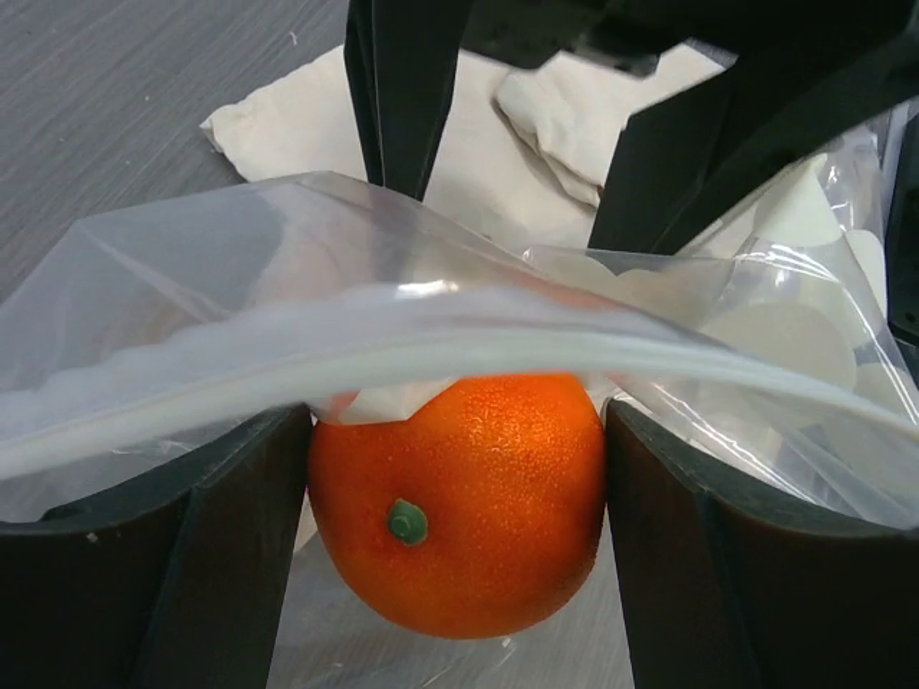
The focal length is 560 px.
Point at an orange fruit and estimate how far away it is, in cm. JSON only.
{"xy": [457, 513], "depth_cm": 11.4}
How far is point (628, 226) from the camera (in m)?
0.172
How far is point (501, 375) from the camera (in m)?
0.131
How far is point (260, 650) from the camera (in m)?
0.110
